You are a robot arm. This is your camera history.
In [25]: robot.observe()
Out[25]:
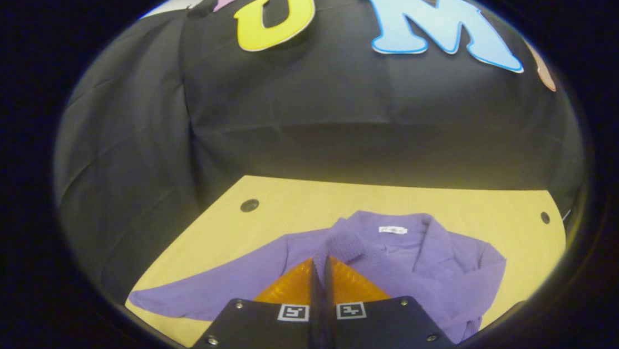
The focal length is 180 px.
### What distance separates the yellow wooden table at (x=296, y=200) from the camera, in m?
about 0.434 m

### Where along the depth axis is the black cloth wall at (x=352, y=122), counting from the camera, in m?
about 0.378 m

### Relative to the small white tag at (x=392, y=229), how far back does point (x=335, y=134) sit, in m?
about 0.132 m

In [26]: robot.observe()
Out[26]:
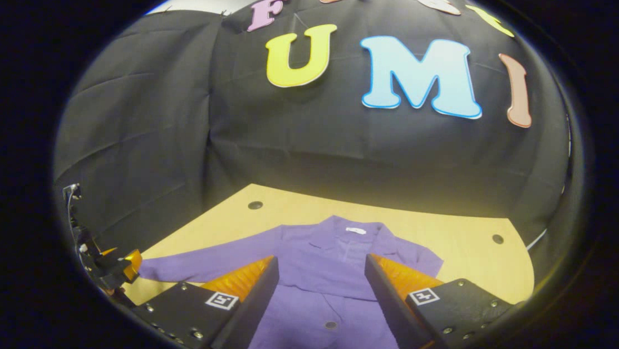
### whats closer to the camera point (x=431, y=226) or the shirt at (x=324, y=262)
the shirt at (x=324, y=262)

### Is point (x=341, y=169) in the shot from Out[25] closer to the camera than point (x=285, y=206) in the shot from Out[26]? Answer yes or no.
yes

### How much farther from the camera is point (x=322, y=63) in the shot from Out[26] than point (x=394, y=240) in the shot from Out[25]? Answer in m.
0.223 m

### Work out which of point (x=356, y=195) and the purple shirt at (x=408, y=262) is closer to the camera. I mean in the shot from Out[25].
the purple shirt at (x=408, y=262)

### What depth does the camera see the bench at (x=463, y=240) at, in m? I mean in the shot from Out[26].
about 0.324 m

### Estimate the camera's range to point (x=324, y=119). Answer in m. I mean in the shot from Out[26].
about 0.551 m

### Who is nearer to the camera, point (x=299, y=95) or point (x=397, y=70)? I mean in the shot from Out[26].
point (x=397, y=70)

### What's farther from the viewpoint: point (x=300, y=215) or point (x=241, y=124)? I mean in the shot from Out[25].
point (x=241, y=124)

